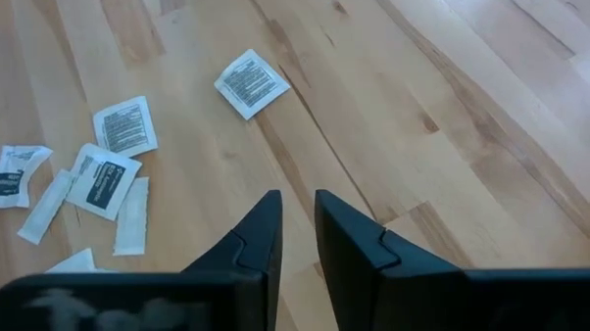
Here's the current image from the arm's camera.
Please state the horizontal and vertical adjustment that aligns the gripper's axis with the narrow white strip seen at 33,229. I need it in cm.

20.6 cm to the left, 9.3 cm down

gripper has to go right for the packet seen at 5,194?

no

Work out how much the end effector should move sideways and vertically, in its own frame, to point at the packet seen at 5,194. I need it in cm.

23.8 cm to the left, 7.1 cm down

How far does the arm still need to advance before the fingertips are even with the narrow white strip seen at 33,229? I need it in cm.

12.2 cm

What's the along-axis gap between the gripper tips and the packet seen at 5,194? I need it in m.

0.141 m

